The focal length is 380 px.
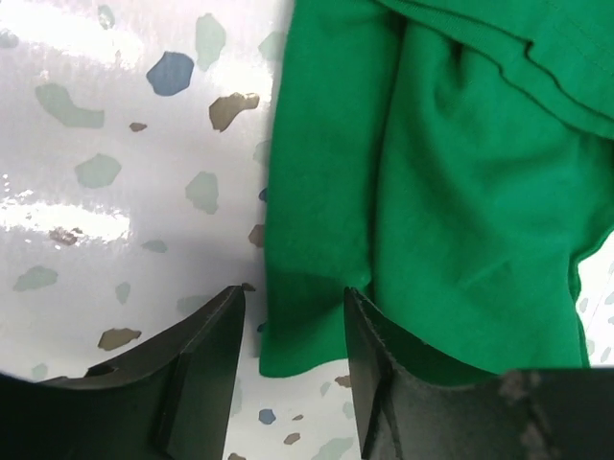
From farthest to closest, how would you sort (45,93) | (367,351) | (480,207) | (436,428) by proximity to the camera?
1. (480,207)
2. (45,93)
3. (367,351)
4. (436,428)

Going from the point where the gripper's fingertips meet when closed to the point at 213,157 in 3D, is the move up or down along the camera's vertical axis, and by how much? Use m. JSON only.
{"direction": "up", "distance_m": 0.051}

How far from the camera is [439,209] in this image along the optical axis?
0.142 m

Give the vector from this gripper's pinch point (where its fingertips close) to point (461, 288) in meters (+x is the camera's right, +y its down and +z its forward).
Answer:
(0.072, -0.001, 0.011)

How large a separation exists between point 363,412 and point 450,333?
84mm

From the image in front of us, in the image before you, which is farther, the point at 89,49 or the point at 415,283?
the point at 415,283

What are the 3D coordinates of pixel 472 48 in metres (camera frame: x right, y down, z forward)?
(0.052, -0.061, 0.122)

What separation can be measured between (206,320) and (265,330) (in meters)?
0.055

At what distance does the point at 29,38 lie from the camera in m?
0.109

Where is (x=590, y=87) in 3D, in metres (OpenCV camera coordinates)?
(0.108, -0.057, 0.144)

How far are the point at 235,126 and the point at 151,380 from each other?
9.5 centimetres

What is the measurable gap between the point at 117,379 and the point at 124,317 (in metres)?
0.088

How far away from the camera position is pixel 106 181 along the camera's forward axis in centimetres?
12.6

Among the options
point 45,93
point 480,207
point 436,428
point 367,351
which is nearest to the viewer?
point 436,428

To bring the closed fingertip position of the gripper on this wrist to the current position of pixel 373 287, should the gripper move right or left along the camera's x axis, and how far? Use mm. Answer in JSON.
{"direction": "right", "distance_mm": 34}

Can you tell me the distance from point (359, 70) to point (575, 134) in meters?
0.095

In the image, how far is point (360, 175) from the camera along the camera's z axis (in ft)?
0.482

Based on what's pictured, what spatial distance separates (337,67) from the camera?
5.20 inches

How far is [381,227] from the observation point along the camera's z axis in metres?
0.148

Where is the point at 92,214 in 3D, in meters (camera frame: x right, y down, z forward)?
(-0.076, -0.007, 0.127)

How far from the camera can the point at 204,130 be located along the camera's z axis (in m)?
0.130

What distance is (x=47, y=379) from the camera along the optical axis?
13.5 centimetres

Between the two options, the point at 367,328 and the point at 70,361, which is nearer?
the point at 367,328

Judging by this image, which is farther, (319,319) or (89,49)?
(319,319)

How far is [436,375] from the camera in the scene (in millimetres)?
67

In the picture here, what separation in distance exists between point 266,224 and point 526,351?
0.431ft

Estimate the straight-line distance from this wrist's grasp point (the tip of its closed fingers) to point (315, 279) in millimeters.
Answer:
11
